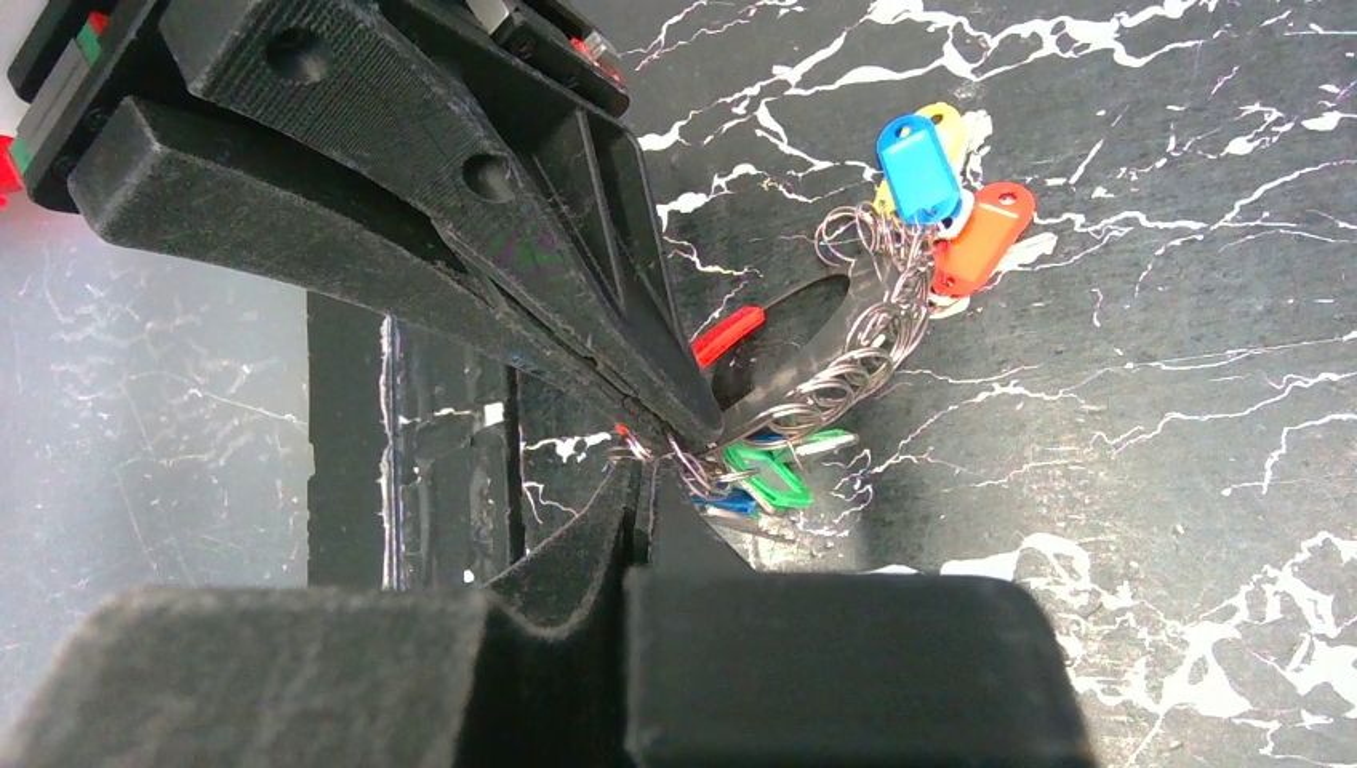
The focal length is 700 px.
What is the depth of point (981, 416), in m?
0.244
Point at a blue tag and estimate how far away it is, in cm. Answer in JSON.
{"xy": [920, 176], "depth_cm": 25.1}
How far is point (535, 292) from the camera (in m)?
0.131
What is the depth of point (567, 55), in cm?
14.3
